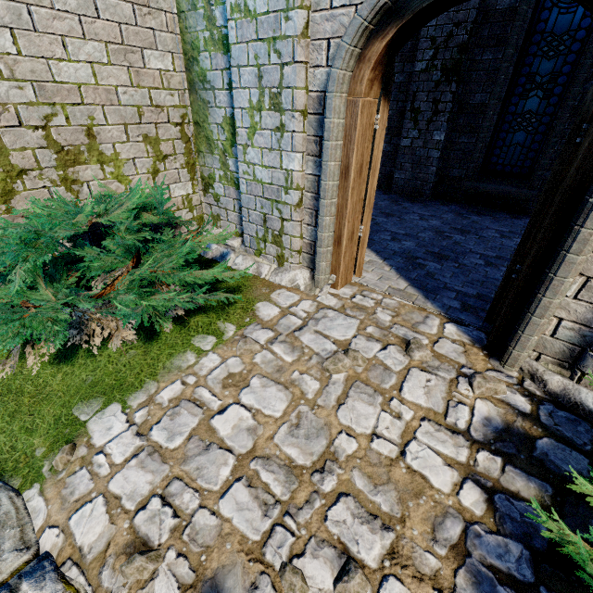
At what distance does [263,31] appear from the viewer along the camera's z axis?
2795 mm

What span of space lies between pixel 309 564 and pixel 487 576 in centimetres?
99

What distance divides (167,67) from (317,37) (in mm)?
2199

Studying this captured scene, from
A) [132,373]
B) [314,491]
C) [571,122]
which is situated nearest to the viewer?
[314,491]

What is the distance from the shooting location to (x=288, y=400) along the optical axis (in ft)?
8.32

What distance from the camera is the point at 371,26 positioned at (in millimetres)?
2311

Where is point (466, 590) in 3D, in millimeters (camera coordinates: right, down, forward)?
(919, 1590, 1603)

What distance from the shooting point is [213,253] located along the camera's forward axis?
4.54m

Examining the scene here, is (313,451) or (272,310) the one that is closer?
(313,451)

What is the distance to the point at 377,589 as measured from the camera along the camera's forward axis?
5.28 ft

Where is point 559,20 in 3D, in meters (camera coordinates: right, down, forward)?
(4.91, -5.15, 5.54)

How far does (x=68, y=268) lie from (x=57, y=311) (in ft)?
3.12

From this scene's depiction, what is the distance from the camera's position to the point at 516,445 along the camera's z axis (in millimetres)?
2141

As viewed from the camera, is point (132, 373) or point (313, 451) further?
point (132, 373)

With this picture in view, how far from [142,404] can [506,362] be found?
3.23 m

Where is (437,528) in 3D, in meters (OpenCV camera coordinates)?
(0.87, 1.43, 1.83)

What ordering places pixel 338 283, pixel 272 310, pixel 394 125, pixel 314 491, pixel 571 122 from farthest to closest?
1. pixel 394 125
2. pixel 571 122
3. pixel 338 283
4. pixel 272 310
5. pixel 314 491

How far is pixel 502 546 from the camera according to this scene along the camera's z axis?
1.75m

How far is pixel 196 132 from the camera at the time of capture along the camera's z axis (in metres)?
4.22

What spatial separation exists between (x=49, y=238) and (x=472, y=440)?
3606 mm

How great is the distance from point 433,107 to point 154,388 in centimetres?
781

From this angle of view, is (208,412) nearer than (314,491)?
No

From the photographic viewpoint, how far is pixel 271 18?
270 cm
